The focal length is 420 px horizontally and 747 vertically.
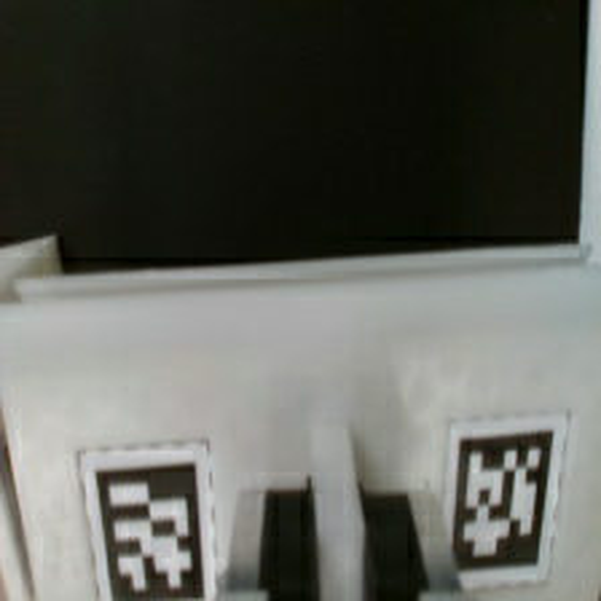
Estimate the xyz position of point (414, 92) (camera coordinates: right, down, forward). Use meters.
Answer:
(0.034, -0.036, 0.133)

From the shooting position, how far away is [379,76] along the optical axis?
0.131 m

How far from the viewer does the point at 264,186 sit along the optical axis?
0.135 metres

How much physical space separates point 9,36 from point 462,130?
0.449 ft

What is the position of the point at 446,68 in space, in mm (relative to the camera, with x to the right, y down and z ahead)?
(44, -40, 132)

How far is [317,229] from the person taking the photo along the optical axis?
0.453 feet

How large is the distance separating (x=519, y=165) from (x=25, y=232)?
157 mm

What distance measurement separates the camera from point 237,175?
13.3 centimetres

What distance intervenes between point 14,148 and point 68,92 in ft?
0.064

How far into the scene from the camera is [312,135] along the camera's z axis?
13.3 cm

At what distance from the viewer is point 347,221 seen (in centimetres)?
13.8

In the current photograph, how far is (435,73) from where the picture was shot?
13.2 cm

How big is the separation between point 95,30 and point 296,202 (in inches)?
2.55

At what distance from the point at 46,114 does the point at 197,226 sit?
0.153 ft

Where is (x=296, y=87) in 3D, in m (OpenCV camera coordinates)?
(-0.003, -0.036, 0.130)

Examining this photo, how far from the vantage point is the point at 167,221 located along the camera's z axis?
134mm

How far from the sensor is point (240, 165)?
0.133m

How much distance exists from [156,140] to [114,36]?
2.0cm
